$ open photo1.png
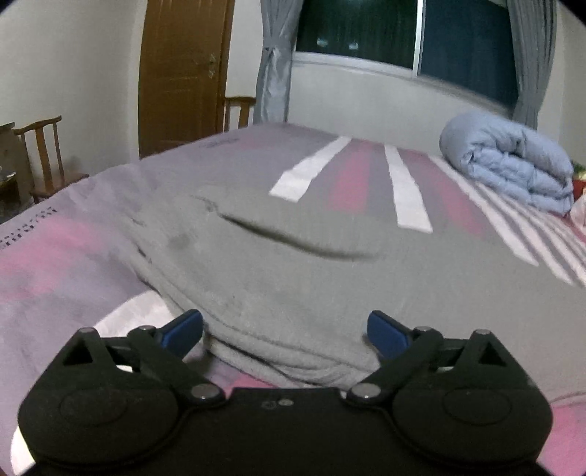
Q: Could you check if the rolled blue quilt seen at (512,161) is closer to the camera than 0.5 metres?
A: No.
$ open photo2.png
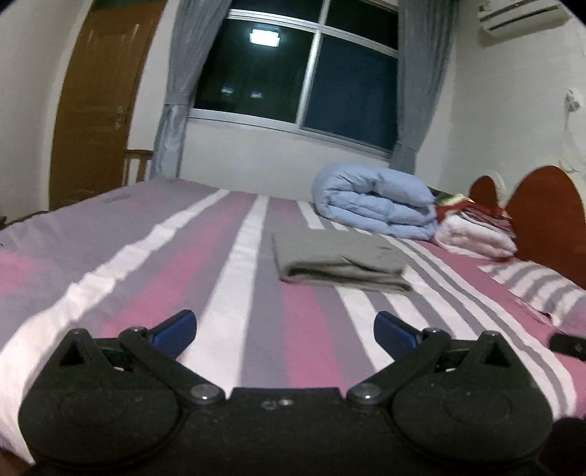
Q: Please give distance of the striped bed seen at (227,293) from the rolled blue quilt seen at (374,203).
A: Approximately 0.834 metres.
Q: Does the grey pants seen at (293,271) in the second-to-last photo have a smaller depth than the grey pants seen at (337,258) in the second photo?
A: Yes.
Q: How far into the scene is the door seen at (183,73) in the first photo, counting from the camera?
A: Approximately 1.555 metres.
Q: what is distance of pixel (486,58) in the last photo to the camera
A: Approximately 1.258 metres.
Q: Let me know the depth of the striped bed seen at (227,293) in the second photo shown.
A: Approximately 0.380 metres.
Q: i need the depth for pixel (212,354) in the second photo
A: Approximately 0.248 metres.
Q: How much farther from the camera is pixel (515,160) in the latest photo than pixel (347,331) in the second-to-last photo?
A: 0.954 metres.
